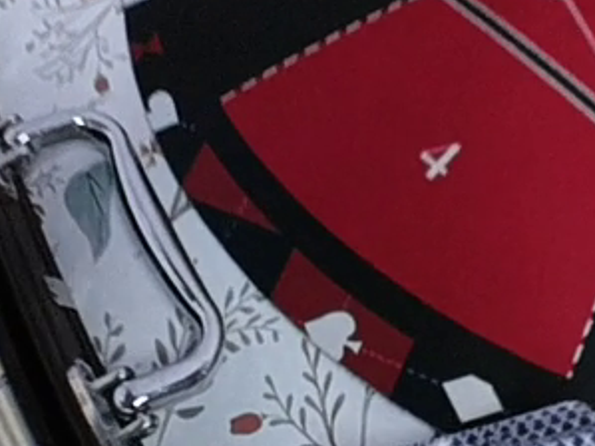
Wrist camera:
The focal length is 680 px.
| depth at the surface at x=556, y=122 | 19 cm |
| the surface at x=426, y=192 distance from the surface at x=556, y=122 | 4 cm |
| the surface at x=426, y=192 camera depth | 19 cm |
